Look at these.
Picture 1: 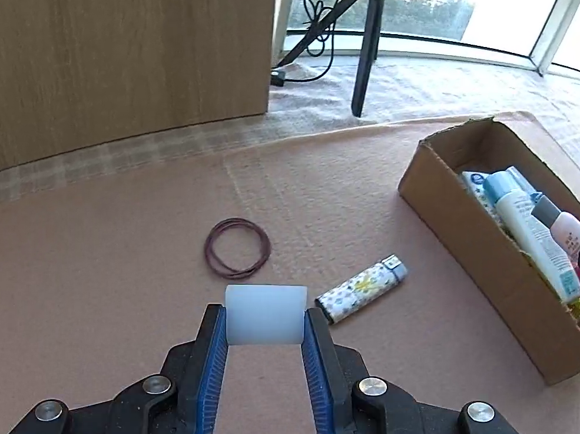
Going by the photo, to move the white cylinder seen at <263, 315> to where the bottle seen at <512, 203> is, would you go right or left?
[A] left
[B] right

B

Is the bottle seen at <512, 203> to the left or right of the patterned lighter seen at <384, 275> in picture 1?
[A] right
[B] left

A

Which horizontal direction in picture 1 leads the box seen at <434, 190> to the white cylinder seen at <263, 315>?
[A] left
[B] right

A

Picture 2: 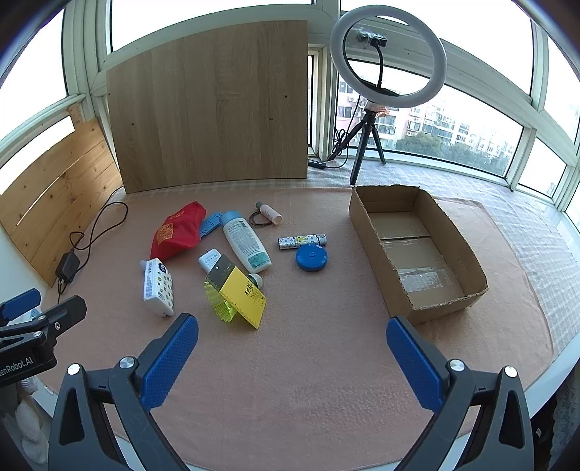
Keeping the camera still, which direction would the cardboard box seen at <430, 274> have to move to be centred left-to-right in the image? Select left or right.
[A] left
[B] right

A

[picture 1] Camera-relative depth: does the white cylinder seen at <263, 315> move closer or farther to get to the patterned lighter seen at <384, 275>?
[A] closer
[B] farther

B

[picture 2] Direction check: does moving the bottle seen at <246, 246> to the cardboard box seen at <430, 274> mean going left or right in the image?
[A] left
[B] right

B

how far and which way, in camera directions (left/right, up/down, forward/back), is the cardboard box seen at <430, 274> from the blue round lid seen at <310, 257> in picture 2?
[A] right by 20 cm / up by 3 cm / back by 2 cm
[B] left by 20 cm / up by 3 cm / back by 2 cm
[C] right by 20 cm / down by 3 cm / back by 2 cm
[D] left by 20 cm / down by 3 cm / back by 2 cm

C

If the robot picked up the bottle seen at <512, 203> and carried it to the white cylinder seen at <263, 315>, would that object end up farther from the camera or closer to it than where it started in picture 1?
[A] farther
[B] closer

B

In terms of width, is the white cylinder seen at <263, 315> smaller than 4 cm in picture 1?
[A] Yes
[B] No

A

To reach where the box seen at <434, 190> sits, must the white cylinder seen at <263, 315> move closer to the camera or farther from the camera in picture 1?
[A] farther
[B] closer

A

